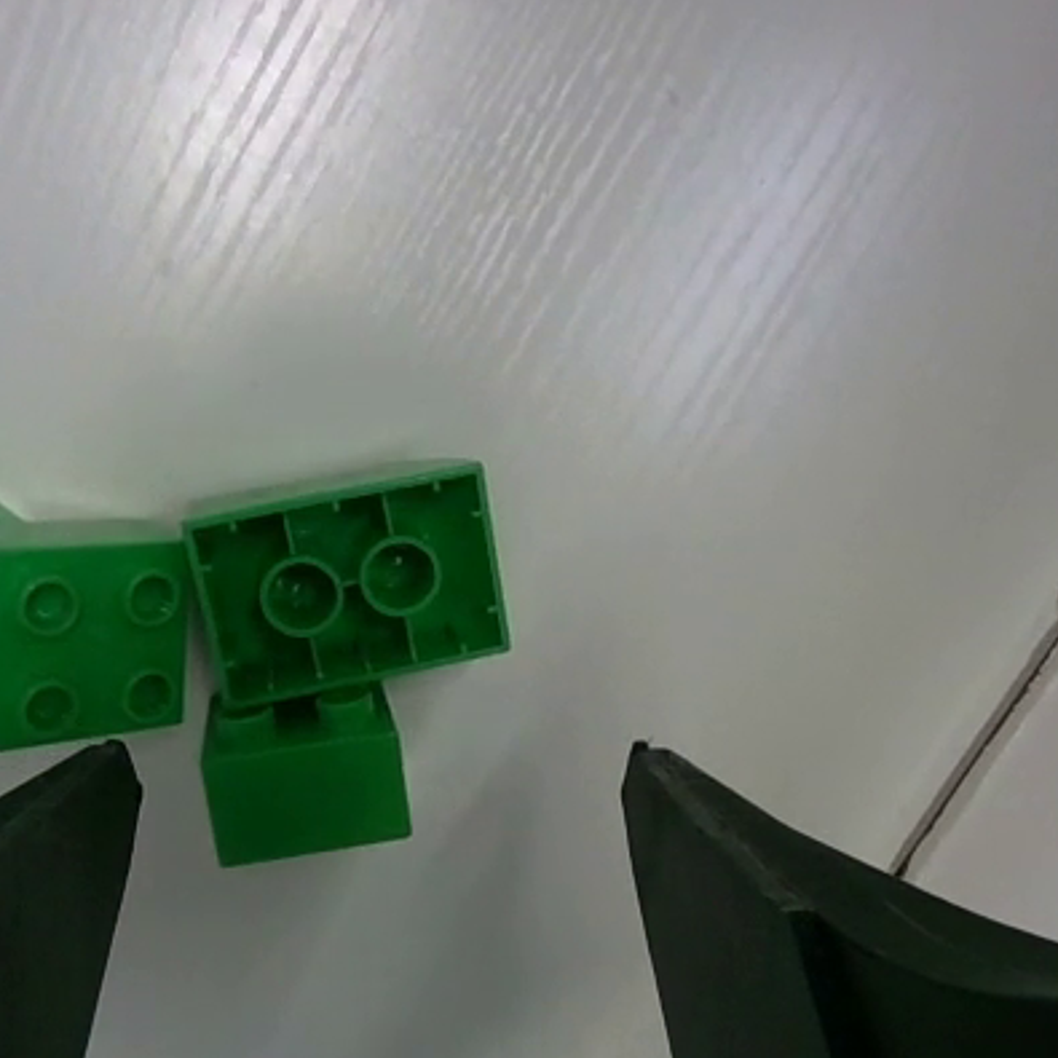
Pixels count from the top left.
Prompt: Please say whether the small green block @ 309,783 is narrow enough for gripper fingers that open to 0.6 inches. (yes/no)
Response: No.

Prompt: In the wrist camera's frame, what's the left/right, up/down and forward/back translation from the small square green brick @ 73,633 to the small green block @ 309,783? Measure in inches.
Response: 1.4 inches to the right / 0.9 inches down / 0.3 inches forward.

